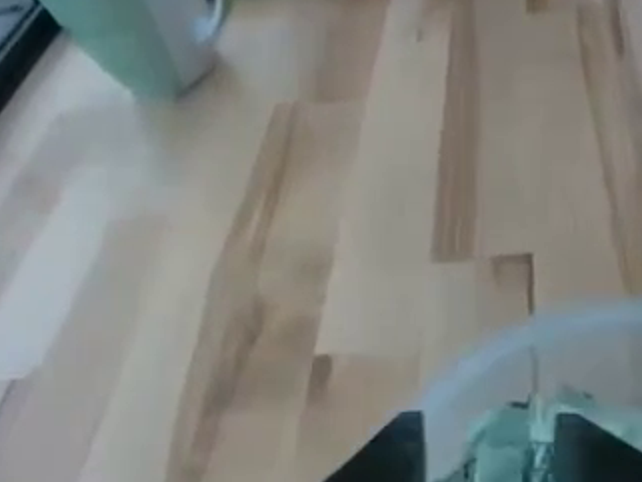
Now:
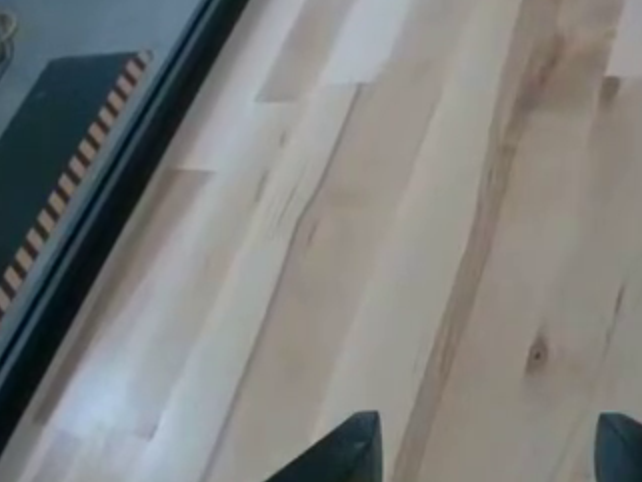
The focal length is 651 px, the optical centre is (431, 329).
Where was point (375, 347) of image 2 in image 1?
out of view
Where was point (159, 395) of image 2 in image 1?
out of view
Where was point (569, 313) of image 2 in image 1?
out of view
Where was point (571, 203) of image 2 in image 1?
out of view
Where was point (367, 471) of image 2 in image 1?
on the gripper
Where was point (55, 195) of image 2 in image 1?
out of view
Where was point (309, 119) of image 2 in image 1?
out of view
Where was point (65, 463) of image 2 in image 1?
out of view
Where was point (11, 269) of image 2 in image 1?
out of view
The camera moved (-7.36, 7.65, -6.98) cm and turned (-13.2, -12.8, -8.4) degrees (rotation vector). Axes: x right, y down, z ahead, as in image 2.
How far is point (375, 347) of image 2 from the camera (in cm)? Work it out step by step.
Match in image 1: out of view, so can't triangulate
Depth by eye ≈ 30.1 cm
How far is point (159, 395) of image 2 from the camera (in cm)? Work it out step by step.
Match in image 1: out of view, so can't triangulate
Depth by eye ≈ 33.0 cm
